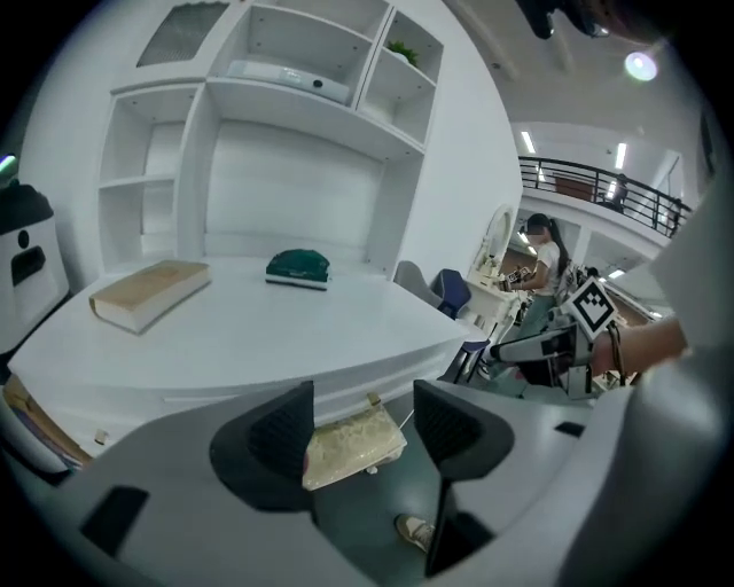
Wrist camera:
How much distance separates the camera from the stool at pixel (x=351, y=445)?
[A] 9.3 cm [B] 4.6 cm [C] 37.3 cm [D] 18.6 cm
[C]
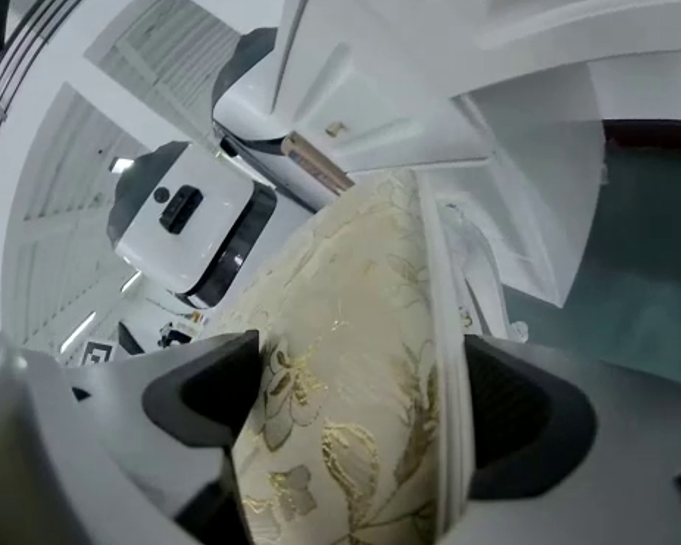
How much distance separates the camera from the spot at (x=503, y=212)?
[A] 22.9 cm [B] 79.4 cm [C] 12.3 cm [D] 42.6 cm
[A]
